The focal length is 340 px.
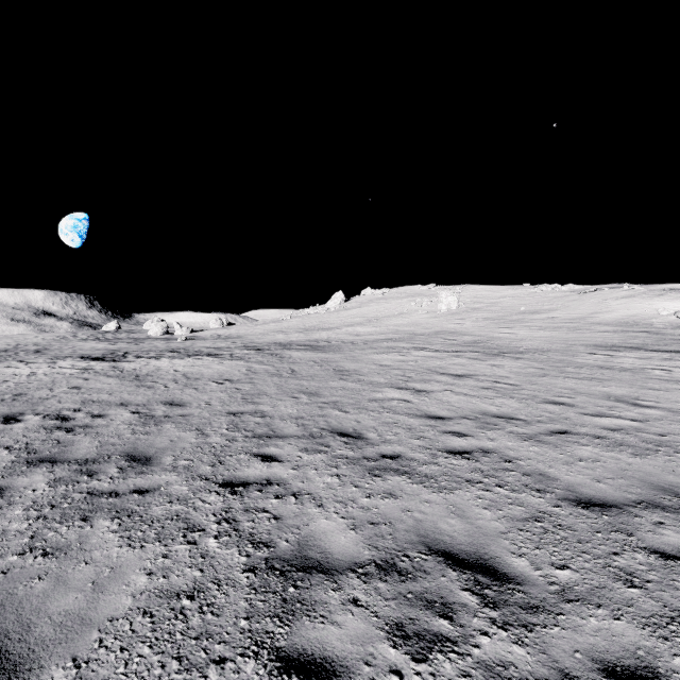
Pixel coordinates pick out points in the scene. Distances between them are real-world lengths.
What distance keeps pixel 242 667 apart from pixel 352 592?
1.10 m

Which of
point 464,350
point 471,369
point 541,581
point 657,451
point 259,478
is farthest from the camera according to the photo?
point 464,350

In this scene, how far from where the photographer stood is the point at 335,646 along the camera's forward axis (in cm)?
270

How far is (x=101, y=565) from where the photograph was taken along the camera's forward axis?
360cm

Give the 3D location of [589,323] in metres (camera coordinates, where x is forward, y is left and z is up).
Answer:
(27.55, -20.19, 1.33)

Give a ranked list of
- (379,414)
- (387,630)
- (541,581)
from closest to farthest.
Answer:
(387,630) → (541,581) → (379,414)

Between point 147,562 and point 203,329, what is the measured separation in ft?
207

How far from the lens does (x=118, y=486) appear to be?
5.37m

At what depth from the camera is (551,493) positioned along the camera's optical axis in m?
5.06

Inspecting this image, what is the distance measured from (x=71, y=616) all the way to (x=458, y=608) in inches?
134

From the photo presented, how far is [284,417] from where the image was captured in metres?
8.91

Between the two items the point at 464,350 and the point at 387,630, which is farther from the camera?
the point at 464,350

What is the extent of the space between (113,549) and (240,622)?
1.96m

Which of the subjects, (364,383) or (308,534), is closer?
(308,534)

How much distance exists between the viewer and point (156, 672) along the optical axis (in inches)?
98.3

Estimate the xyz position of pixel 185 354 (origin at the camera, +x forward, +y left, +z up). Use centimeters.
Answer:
(2348, 1068, -99)

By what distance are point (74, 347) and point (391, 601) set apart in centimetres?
4000

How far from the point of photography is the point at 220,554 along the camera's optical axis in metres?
3.79

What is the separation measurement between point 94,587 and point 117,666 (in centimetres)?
106

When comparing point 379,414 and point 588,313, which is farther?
point 588,313

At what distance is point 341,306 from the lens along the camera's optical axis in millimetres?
59562

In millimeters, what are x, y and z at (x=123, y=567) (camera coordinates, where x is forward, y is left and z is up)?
(3568, 2269, -2392)

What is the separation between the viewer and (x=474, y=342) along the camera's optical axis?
909 inches
